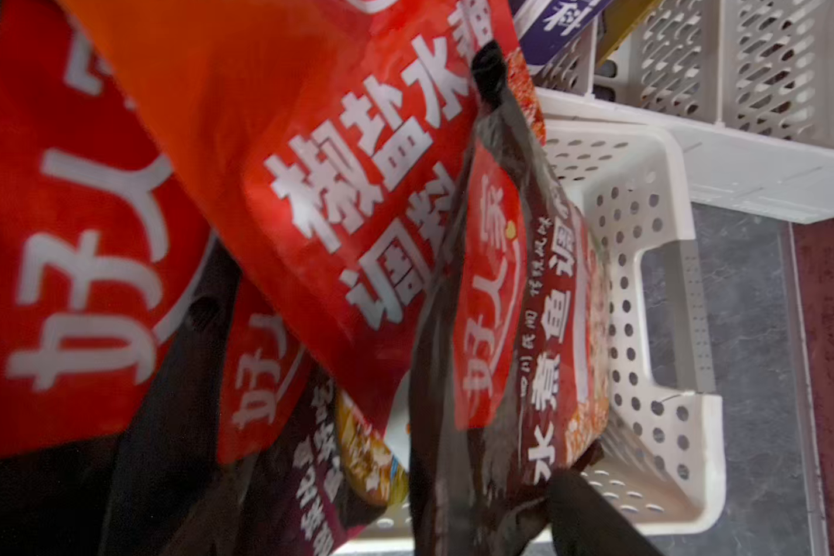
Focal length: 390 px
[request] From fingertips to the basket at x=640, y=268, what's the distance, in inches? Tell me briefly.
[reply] Something like 9.5 in.
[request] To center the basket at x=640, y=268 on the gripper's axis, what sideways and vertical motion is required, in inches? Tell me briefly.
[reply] Shift 6.6 in to the right and 1.1 in down.
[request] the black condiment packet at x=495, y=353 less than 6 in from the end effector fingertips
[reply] yes
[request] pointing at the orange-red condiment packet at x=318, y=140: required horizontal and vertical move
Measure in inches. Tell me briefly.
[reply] Translate 0.8 in to the left and 2.7 in up.
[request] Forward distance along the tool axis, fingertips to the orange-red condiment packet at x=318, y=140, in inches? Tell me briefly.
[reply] 2.0 in forward.
